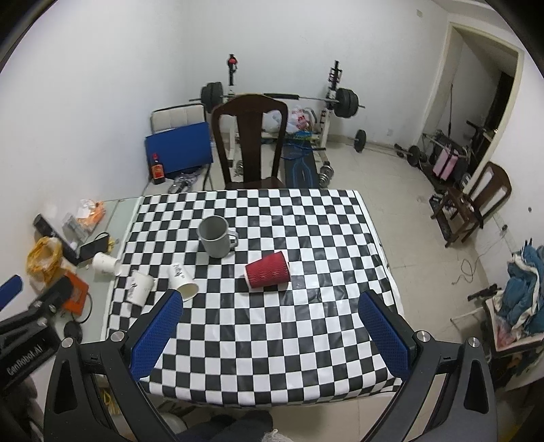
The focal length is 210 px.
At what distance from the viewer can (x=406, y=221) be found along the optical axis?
169.4 cm

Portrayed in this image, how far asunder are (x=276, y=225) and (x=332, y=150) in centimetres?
203.0

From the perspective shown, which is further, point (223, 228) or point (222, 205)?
point (222, 205)

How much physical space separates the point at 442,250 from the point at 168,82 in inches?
111.87

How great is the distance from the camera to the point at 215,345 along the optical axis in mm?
450

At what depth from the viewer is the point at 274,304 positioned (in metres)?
0.53

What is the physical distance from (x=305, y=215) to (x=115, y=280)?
67.7 centimetres

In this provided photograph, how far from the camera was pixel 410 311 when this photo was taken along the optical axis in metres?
1.18

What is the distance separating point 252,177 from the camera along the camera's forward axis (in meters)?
1.26

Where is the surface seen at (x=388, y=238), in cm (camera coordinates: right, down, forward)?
(98.9, 6.5, 156.7)

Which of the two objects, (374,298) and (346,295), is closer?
(374,298)

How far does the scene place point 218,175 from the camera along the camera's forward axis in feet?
5.57

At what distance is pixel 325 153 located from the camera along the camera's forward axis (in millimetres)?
2261

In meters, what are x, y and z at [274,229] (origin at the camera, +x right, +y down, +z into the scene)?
(0.014, -0.005, 0.669)

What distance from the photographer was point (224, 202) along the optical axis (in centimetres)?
73.2

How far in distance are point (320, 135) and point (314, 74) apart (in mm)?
721

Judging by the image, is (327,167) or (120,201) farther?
(327,167)

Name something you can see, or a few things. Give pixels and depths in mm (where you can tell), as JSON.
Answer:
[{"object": "grey mug", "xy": [216, 236]}, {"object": "dark wooden chair", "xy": [249, 139], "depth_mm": 1100}, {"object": "red paper cup", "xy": [268, 270], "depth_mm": 507}, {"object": "checkered table", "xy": [272, 333], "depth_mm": 477}]
